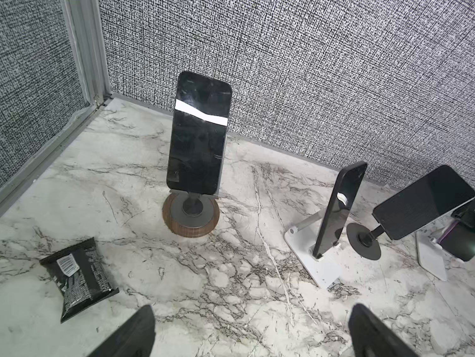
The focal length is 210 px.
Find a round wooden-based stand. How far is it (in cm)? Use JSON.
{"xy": [188, 224], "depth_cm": 34.0}
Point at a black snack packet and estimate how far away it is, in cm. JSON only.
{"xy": [74, 266], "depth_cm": 24.4}
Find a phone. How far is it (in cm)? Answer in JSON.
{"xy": [203, 98], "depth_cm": 28.1}
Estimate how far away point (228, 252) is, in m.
0.34
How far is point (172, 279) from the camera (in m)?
0.29
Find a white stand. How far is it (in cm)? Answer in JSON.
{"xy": [323, 268], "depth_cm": 37.8}
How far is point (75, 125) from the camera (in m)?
0.45
